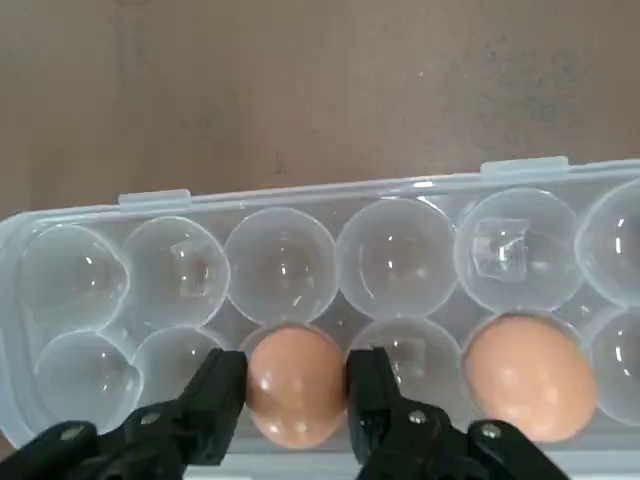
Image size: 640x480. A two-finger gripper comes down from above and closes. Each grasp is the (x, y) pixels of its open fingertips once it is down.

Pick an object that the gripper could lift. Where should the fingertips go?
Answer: [[460, 418], [580, 320]]

